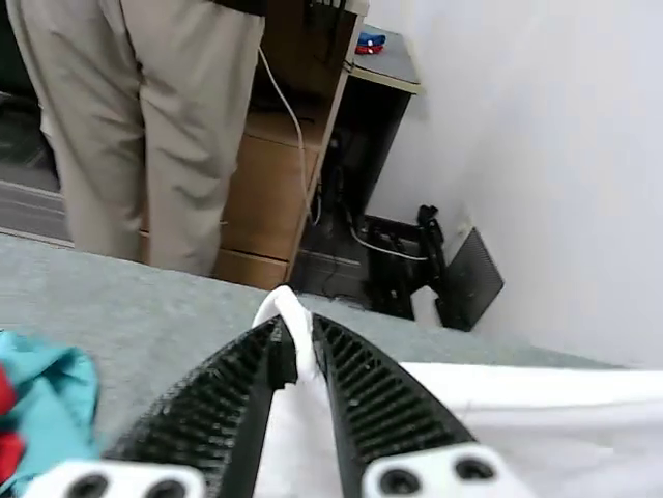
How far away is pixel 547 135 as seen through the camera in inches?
35.67

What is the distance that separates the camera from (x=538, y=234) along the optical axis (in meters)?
0.91

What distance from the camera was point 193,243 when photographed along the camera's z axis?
83.9cm

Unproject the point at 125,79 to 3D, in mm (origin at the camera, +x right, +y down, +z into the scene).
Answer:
(-282, -240, 691)

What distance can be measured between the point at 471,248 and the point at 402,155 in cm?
34.3

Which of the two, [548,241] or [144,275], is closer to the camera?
[144,275]

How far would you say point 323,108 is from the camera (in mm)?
1009

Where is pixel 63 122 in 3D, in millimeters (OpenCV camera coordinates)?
(-390, -185, 723)

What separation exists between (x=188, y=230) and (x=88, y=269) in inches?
9.38

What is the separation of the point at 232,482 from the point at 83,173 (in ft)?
2.66

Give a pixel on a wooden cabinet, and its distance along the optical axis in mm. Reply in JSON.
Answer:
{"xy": [275, 176], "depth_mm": 959}

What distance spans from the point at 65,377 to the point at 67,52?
447mm

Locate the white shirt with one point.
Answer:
(518,416)

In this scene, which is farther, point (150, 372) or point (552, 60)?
point (552, 60)

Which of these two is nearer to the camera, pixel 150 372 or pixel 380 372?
pixel 380 372

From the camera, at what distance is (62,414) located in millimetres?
409

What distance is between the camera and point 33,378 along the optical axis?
16.78 inches

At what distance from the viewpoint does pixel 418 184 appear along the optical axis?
136.4cm

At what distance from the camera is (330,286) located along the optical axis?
53.37 inches
